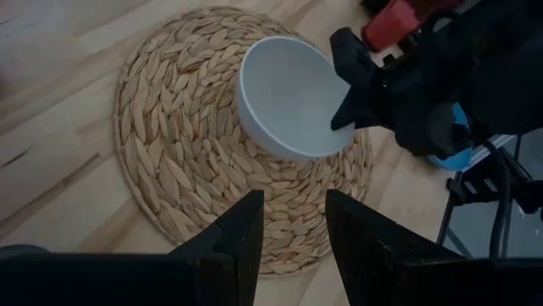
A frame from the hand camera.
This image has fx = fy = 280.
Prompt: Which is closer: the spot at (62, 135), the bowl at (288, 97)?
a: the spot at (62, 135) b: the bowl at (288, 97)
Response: a

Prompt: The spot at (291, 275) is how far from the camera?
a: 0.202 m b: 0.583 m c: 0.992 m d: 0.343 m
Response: d

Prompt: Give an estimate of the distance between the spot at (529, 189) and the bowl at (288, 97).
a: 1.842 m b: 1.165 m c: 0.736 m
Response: c

